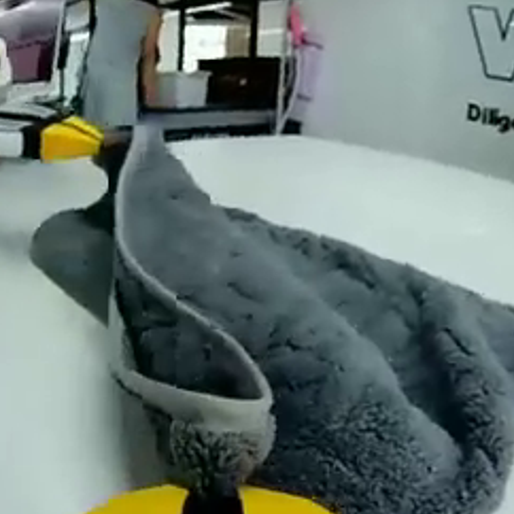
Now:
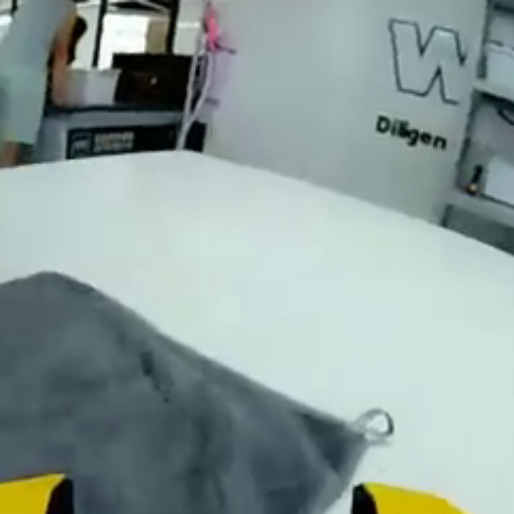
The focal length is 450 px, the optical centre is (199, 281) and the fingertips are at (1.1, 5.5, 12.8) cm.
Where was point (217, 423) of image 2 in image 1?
[430, 289]
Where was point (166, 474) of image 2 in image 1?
[394, 333]
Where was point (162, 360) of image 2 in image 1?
[352, 253]
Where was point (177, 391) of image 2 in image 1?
[381, 277]
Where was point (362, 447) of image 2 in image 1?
out of view
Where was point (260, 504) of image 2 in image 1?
[494, 356]
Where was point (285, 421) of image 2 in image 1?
[488, 301]
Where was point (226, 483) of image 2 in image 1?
[459, 332]
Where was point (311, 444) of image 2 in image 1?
out of view
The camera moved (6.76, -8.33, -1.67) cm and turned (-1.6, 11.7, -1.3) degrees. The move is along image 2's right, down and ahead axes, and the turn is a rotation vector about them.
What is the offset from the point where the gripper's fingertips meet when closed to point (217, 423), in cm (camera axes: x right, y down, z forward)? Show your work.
In image 1: (430, 289)
Lens distortion: significant, but it mostly cancels in the depth
Corrected for the turn = (430, 289) rotated by (1.6, -11.7, 1.3) degrees = (323, 280)
Parallax in y = 280 - 423 = -143 px
Pixels from centre = 280 - 281 = -1 px
Depth = (focal length · move down - pixels from centre · move ahead) / parallax = (450 · (-8.33) - (-1) · (-1.67)) / (-143) = (-3748.5 - 1.67) / (-143) = -3750.17 / (-143) = 26.2 cm
Right of the camera ≈ 1.1 cm
Down from the camera ≈ 8.6 cm
Offset = (right, down, depth) - fingertips = (1.1, 8.6, 26.2) - (1.1, 5.5, 12.8) = (0.0, 3.1, 13.4) cm
Between the fingers? no
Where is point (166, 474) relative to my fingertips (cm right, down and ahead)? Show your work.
In image 1: (394, 333)
Lens distortion: significant, but it mostly cancels in the depth
Corrected for the turn = (394, 333) rotated by (1.6, -11.7, 1.3) degrees = (291, 321)
Parallax in y = 321 - 474 = -153 px
Pixels from centre = 321 - 281 = 40 px
Depth = (focal length · move down - pixels from centre · move ahead) / parallax = (450 · (-8.33) - 40 · (-1.67)) / (-153) = (-3748.5 - (-66.8)) / (-153) = -3681.7 / (-153) = 24.1 cm
Right of the camera ≈ -1.9 cm
Down from the camera ≈ 11.1 cm
Offset = (right, down, depth) - fingertips = (-1.9, 11.1, 24.1) - (1.1, 5.5, 12.8) = (-3.0, 5.6, 11.3) cm
Between the fingers? no
